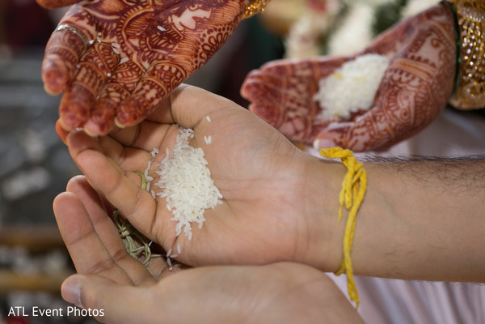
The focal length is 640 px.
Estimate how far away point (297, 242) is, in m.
0.328
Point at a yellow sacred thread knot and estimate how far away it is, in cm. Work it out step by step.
Pixel: (352, 206)
Edge pixels: (347, 151), (356, 308)
Size in pixels = √((356 - 347)² + (308 - 151)²) = 157 px
Actual size ≈ 8.2 cm
Distance = focal length · actual size / size in pixels = 640 · 8.2 / 157 = 33.4 cm
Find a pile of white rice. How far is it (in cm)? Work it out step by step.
Pixel: (187, 184)
Edge pixels: (180, 128), (191, 238)
Size in pixels = √((191 - 180)² + (238 - 128)²) = 111 px
Actual size ≈ 5.9 cm
Distance = focal length · actual size / size in pixels = 640 · 5.9 / 111 = 34.0 cm
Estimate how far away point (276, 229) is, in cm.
32.5
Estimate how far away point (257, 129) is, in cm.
33.8
